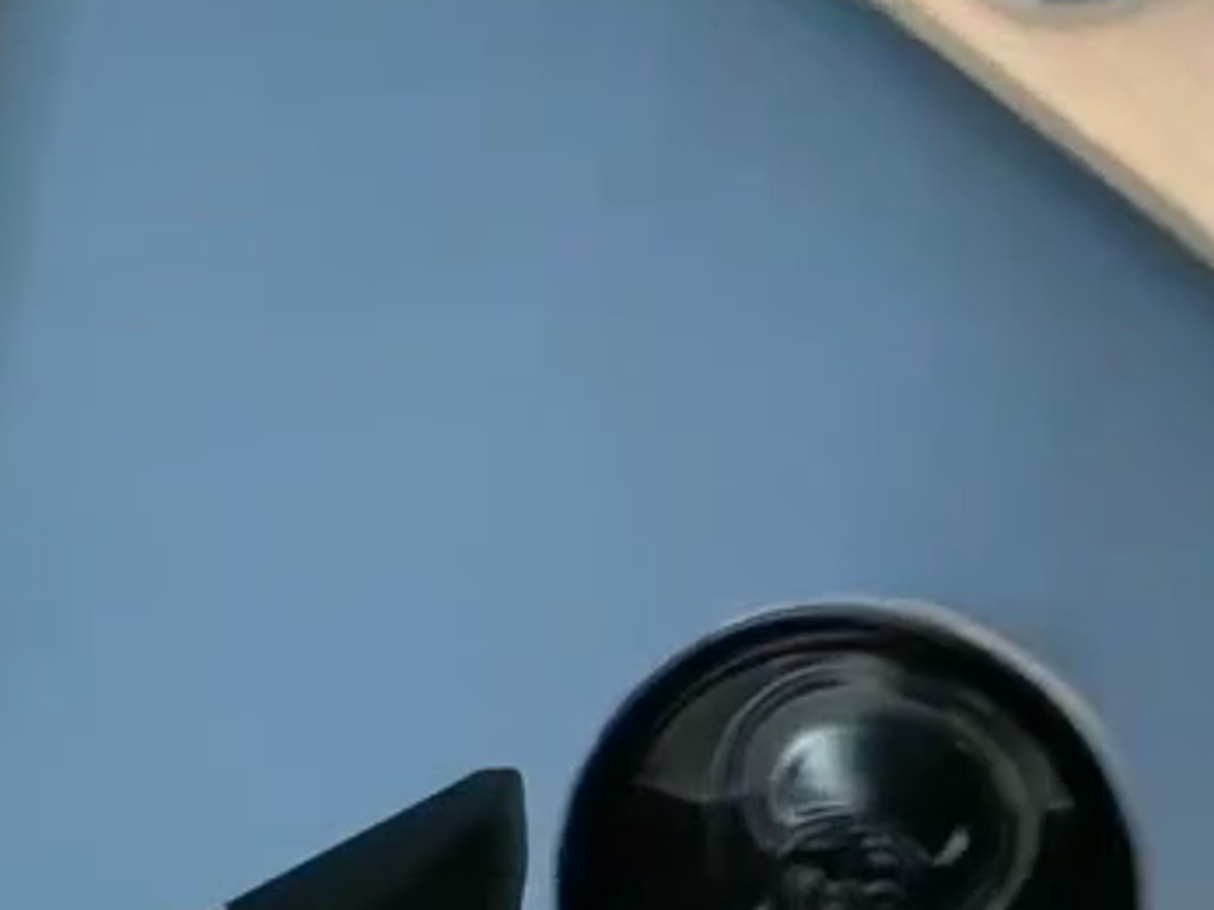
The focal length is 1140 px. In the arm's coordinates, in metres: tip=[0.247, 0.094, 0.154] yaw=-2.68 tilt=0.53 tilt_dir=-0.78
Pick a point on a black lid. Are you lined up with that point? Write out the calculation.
Black lid: pixel (851, 901)
Going straight down, the gripper lands at: (880, 819)
Gap right in the image: about -0.003 m
Gap up in the image: about -0.008 m
Image right, in the arm's axes = (cos(yaw), sin(yaw)) = (cos(-2.68), sin(-2.68)) = (-0.895, -0.445)
Image up, in the arm's axes = (-sin(yaw), cos(yaw)) = (0.445, -0.895)
Move = gap right * image right + gap up * image up = -0.003 * (-0.895, -0.445) + (-0.008) * (0.445, -0.895) = (-0.001, 0.008) m
Target = tip + move = (0.247, 0.094) + (-0.001, 0.008) = (0.246, 0.102) m
Distance to move = sqrt((-0.001)^2 + 0.008^2) = 0.008 m
Lined up (within 0.02 m)? 0.008 < 0.02, so yes
